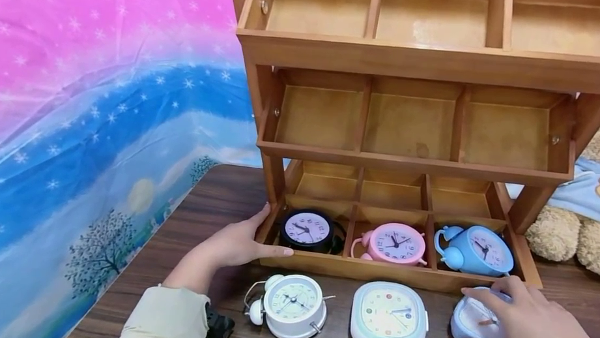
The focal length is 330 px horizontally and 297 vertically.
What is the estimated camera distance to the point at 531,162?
16.40 inches

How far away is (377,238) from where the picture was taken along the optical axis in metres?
0.510

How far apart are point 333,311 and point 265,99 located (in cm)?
33.3

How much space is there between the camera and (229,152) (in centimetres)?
74.9

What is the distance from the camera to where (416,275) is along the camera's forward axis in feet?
1.466

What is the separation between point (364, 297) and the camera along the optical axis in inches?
16.78

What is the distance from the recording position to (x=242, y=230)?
17.70 inches

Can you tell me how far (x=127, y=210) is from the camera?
60.9cm

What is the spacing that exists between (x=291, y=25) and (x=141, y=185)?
435 millimetres

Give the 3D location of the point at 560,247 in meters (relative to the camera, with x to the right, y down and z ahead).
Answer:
(0.414, 0.137, 0.468)

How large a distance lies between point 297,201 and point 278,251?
14.3 centimetres

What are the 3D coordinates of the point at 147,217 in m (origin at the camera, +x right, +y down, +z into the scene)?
(-0.295, 0.107, 0.668)

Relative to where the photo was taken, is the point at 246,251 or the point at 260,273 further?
the point at 260,273

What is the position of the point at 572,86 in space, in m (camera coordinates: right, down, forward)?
(0.282, -0.096, 0.316)

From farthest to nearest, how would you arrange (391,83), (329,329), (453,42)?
(391,83) → (329,329) → (453,42)

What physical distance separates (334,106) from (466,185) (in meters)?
0.345

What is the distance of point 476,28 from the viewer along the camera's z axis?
0.365 m

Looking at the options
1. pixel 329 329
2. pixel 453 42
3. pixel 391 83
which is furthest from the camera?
pixel 391 83

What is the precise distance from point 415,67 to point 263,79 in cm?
18.8

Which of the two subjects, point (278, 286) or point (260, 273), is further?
point (260, 273)

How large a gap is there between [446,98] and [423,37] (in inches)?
4.96

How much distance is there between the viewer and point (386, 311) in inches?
16.00

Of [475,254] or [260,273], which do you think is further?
[260,273]
